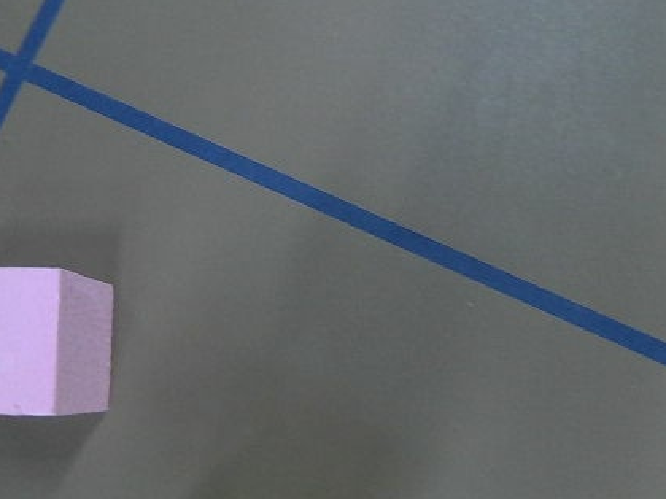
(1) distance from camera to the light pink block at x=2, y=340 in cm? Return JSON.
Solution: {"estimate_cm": 30.4}
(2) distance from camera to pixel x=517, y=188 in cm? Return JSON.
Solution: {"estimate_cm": 36.4}
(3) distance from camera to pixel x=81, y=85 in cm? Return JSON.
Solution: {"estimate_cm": 38.6}
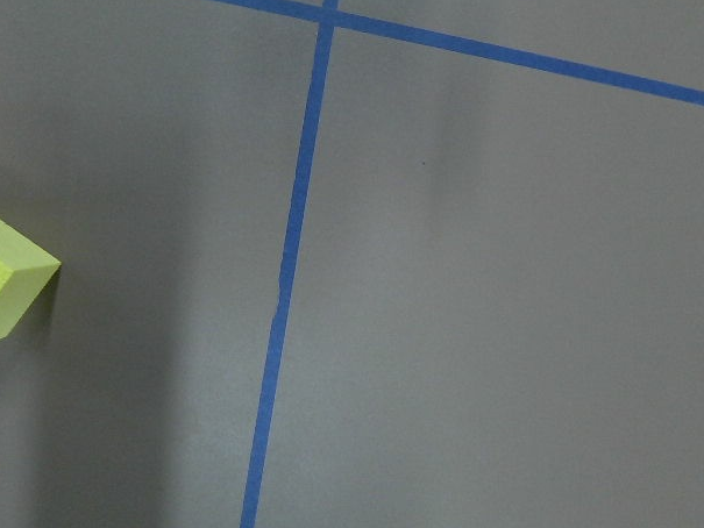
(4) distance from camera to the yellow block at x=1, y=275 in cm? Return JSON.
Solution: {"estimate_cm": 28.3}
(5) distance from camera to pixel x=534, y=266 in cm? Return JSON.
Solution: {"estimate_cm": 39.1}
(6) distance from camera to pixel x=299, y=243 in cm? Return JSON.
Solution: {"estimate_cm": 36.6}
